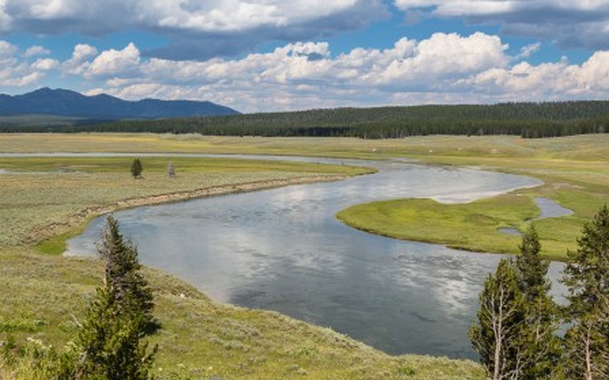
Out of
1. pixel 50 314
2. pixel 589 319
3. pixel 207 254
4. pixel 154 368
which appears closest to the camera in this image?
pixel 589 319

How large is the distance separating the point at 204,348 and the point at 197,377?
6.67 m

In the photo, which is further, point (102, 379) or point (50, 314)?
point (50, 314)

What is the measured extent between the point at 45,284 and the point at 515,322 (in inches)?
1134

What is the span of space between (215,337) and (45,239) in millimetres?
38801

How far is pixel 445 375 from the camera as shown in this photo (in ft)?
98.6

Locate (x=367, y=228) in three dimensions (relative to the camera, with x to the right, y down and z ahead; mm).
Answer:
(7556, 4769, 71311)

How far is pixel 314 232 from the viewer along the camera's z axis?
68822mm

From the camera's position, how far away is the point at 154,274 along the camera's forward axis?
4629 cm

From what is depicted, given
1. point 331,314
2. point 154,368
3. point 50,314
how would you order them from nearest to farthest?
1. point 154,368
2. point 50,314
3. point 331,314

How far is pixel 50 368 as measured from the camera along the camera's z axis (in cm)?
1188

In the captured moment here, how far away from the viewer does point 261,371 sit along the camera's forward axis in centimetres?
2767

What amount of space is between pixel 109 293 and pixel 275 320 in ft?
79.1

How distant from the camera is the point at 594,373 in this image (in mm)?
20223

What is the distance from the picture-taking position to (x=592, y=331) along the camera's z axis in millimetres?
20521

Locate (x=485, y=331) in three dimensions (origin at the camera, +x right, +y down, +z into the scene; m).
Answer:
(6.66, 5.28, 22.12)

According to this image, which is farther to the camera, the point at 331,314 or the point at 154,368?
the point at 331,314

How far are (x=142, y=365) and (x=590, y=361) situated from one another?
49.8ft

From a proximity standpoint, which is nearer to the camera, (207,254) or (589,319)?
(589,319)

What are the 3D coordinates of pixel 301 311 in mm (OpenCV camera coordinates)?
(-391, 8869, 41824)

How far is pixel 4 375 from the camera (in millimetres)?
9864

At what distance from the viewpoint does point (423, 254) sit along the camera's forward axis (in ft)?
198

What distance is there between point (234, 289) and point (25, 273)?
16867 mm
